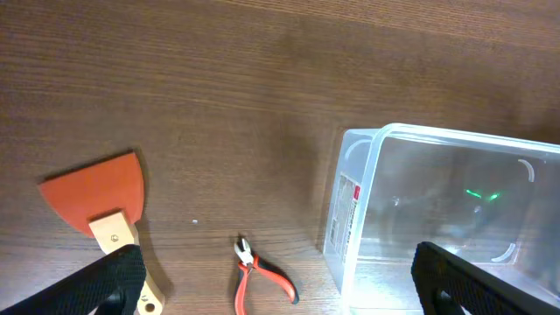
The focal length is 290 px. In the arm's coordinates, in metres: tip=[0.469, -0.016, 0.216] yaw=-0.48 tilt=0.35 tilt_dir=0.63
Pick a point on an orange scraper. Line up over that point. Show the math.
Orange scraper: at (94, 196)
Going straight down, the gripper lands at: (246, 160)
Error right in the picture ≈ -0.157 m
Error up in the picture ≈ -0.034 m
Picture right, in the arm's axes = (cos(yaw), sin(yaw)) = (cos(-0.48), sin(-0.48)) = (0.887, -0.462)
Picture up, in the arm's axes = (-sin(yaw), cos(yaw)) = (0.462, 0.887)
Move = error right × picture right + error up × picture up = -0.157 × (0.887, -0.462) + (-0.034) × (0.462, 0.887) = (-0.155, 0.042) m
Target = tip + move = (0.469, -0.016) + (-0.155, 0.042) = (0.314, 0.026) m
Length of the move = √((-0.155)² + 0.042²) = 0.161 m
Already lined up (within 0.02 m)? 0.161 ≥ 0.02, so no
